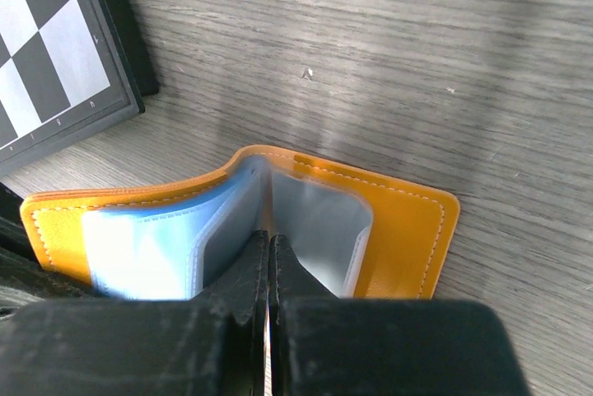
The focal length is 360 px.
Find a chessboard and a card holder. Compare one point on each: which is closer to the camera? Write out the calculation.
Chessboard: at (31, 87), depth ≈ 18.2 cm
Card holder: at (368, 223), depth ≈ 12.2 cm
Compare the depths: 12.2 < 18.2
Closer to the camera: card holder
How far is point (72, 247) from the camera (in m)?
0.098
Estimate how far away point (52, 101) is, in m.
0.176
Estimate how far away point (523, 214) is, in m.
0.100
